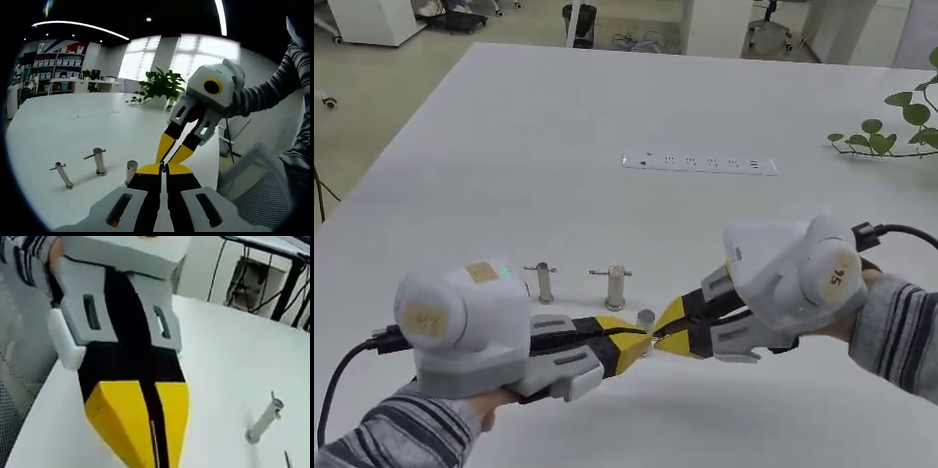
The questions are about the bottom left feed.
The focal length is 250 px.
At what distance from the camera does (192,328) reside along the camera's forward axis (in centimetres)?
44.1

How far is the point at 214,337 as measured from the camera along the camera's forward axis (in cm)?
42.9

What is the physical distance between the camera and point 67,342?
0.116 metres

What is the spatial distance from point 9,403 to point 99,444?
12.5cm

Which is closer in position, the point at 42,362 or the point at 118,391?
the point at 118,391

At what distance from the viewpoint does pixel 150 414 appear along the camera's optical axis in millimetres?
119

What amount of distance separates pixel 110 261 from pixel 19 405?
221mm

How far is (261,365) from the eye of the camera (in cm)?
39.4

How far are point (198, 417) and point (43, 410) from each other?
0.176 metres

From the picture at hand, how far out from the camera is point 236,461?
0.787 ft

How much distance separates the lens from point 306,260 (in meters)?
0.482

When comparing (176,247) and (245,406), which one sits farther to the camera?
(245,406)

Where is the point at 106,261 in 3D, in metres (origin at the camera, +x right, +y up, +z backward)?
(-0.029, 0.057, -0.148)

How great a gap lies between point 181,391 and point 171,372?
0.040ft

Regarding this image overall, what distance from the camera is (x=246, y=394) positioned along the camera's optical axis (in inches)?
12.89

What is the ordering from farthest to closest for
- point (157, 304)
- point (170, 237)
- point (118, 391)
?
point (157, 304)
point (170, 237)
point (118, 391)

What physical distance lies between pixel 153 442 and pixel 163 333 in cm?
7.0

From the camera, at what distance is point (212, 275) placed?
6.378ft

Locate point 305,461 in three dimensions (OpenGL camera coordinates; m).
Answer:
(0.189, -0.127, -0.250)

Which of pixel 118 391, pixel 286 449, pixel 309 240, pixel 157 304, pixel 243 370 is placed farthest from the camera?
pixel 309 240

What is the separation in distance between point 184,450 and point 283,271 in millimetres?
2011

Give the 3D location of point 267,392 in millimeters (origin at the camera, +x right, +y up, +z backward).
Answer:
(164, -54, -340)

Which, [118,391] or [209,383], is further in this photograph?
[209,383]
